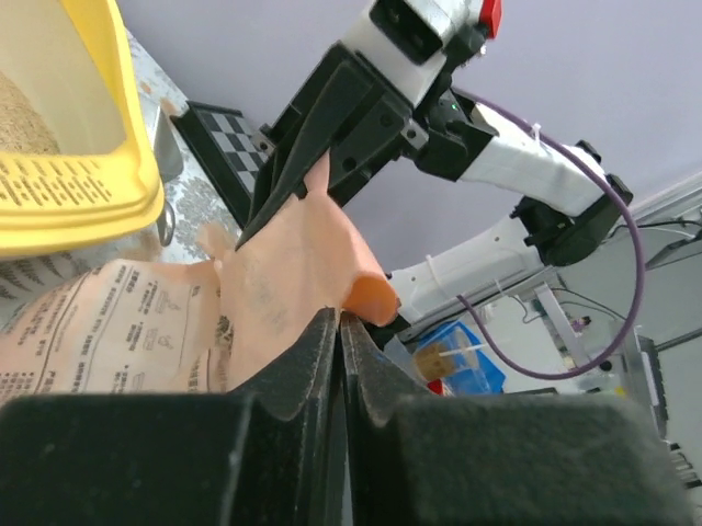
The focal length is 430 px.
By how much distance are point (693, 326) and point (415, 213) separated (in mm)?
2691

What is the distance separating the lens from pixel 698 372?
2.456m

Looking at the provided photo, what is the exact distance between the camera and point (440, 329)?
3.153 ft

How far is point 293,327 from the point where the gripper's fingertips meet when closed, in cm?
3.3

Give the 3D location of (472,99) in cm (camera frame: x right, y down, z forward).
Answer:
(11.9, -15.4, 39.3)

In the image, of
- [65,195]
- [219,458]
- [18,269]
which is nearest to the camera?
[219,458]

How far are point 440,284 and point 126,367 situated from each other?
412mm

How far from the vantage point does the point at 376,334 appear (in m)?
0.598

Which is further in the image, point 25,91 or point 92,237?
point 25,91

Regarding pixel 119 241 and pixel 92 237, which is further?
pixel 119 241

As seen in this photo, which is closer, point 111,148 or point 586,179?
point 111,148

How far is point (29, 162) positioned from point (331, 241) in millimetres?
250

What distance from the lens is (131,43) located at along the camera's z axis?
64.7 centimetres

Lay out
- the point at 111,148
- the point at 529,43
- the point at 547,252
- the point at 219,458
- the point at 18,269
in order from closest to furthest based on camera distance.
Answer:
1. the point at 219,458
2. the point at 18,269
3. the point at 111,148
4. the point at 547,252
5. the point at 529,43

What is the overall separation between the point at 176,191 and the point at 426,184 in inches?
18.26

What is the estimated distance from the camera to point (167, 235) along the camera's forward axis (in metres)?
0.442

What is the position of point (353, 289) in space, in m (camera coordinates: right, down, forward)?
(0.004, 0.008, 0.150)

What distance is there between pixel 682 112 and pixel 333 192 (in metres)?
0.757

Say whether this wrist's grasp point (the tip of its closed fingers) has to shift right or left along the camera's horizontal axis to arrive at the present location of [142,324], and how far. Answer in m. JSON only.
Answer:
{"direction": "left", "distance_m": 0.132}

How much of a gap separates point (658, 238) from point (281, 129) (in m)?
0.798

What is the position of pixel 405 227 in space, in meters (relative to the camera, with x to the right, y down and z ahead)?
(0.129, -0.081, 0.881)

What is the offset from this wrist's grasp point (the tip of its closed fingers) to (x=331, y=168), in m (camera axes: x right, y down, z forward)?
(-0.005, -0.076, 0.105)

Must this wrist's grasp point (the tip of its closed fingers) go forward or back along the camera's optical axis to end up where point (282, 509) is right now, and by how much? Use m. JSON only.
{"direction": "back", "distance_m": 0.102}

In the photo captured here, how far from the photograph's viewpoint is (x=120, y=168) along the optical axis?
14.00 inches

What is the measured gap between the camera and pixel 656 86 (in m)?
0.696

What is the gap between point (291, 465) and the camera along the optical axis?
5.1 cm

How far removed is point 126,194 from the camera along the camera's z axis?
34.4 cm
